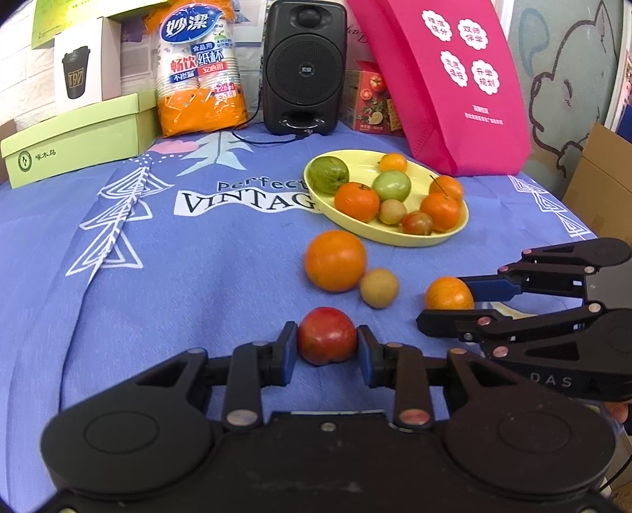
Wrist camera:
### How far into the scene is the yellow plate at pixel (367, 229), counting from the camera? In inches, please.
9.7

### So how far away from us is the small brown fruit at pixel (378, 287) in this picture? In inches, please.
7.3

### Would a ruler show the small brown fruit at pixel (378, 287) as wider than 2 inches? Answer yes or no.
No

### I'm trying to figure out if the red tomato at pixel (327, 336) or the black speaker at pixel (303, 67) is closer to the camera. Which?
red tomato

